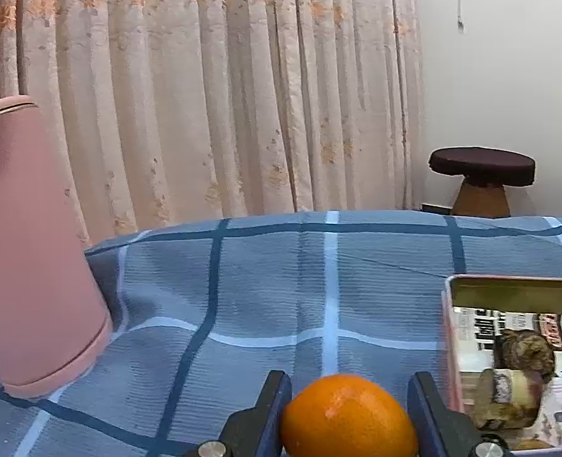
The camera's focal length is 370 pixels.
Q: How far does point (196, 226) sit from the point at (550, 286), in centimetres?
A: 31.8
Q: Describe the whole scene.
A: A gripper holds a round orange object above or near a surface covered with a blue checked cloth. A pink container stands on the left, and an open box with printed paper and a few items inside is on the right. Behind them are pale patterned curtains, a white wall and a stool with a dark round seat.
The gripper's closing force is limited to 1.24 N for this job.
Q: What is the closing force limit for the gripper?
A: 1.24 N
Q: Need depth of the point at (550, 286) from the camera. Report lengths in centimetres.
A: 20.8
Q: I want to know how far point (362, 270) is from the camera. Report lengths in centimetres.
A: 28.4
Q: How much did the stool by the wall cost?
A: The photo can't show what the stool cost.
